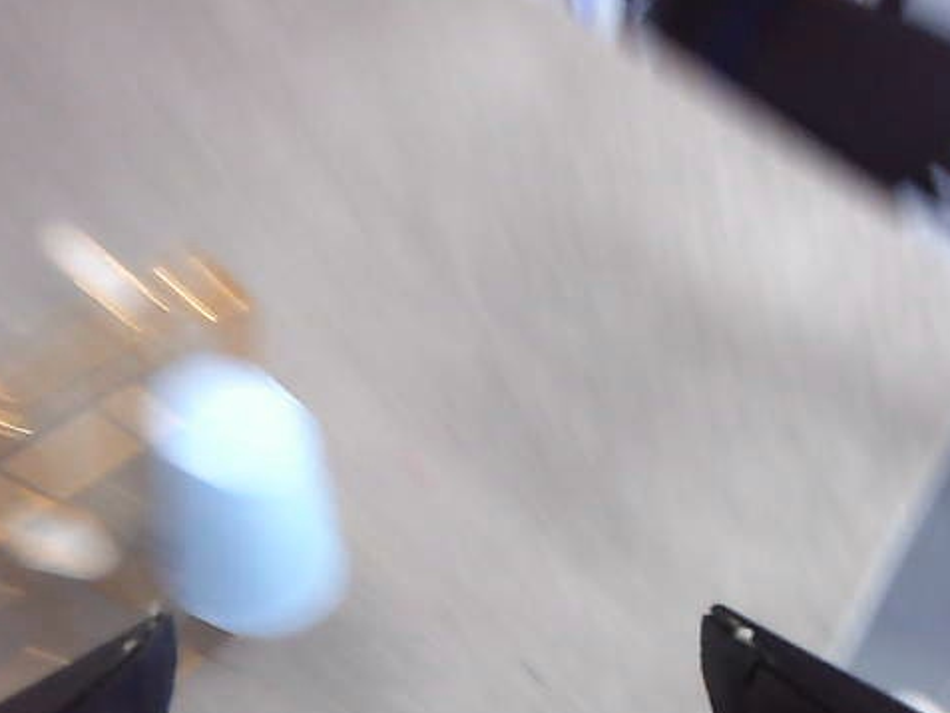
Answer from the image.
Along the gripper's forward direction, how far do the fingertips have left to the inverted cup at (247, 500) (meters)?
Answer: Around 0.221 m forward.
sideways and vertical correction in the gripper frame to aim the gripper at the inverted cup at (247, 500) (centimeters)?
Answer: The gripper should go 7.7 cm left and 7.3 cm down.
